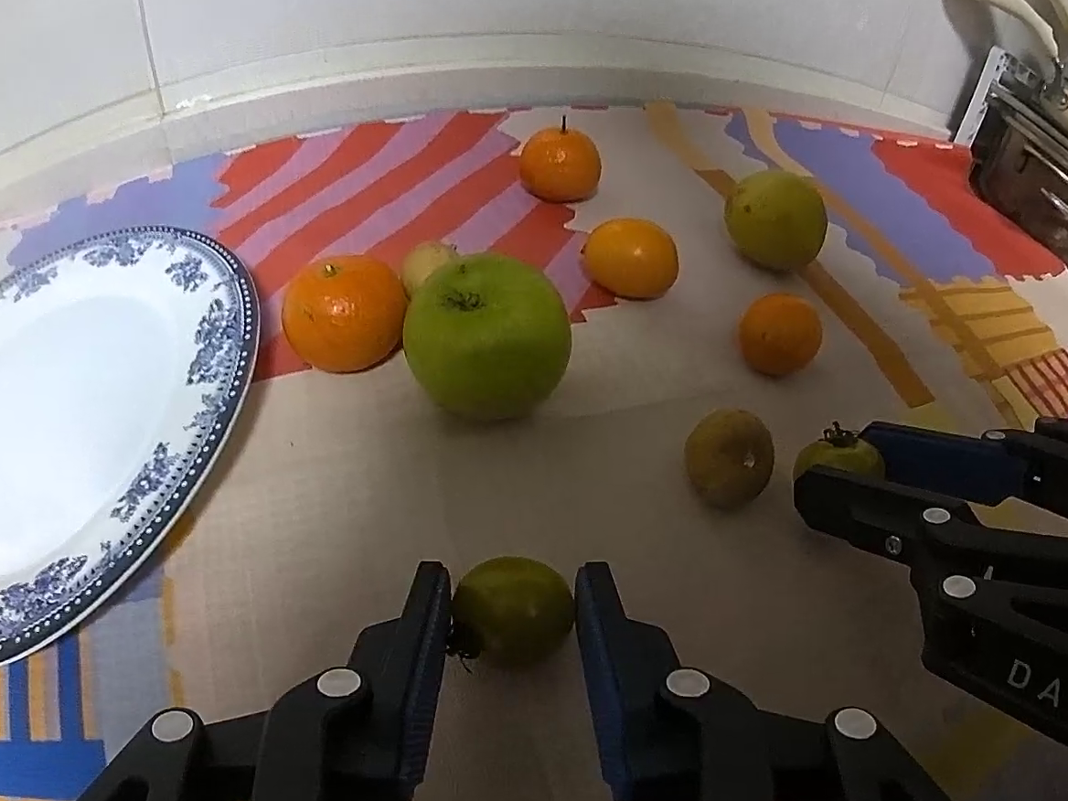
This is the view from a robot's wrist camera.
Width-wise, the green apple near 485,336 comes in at 4.7cm.
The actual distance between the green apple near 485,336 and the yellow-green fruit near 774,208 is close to 16.0cm.
